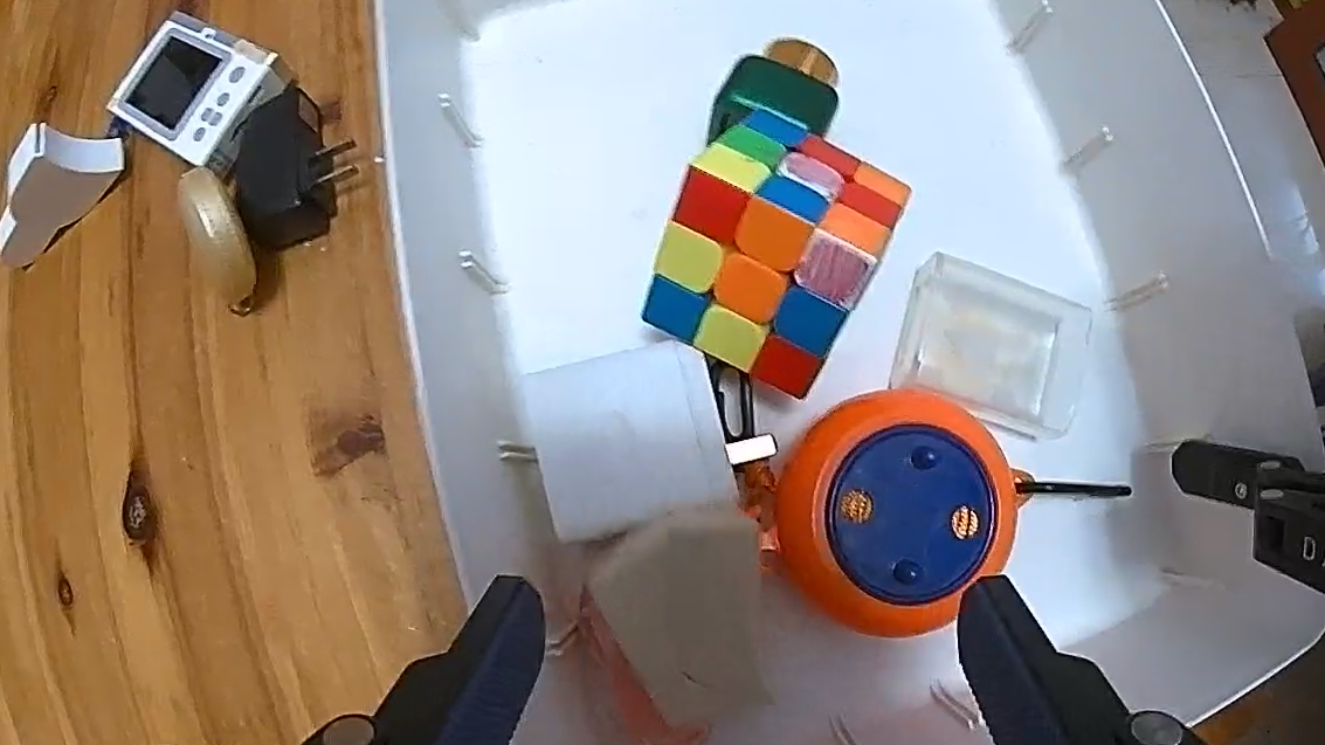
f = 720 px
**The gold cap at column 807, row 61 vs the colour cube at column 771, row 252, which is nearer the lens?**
In this photo, of the gold cap at column 807, row 61 and the colour cube at column 771, row 252, the one closer to the camera is the colour cube.

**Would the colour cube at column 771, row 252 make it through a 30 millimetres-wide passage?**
No.

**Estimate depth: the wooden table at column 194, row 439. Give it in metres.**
The range from the camera to the wooden table at column 194, row 439 is 0.221 metres.

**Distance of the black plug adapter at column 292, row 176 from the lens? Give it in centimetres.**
The black plug adapter at column 292, row 176 is at a depth of 21.3 centimetres.

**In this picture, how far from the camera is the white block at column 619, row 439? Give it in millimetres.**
Looking through the camera, the white block at column 619, row 439 is about 210 millimetres away.

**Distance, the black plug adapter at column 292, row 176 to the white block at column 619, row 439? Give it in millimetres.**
Straight-line distance, the black plug adapter at column 292, row 176 to the white block at column 619, row 439: 157 millimetres.

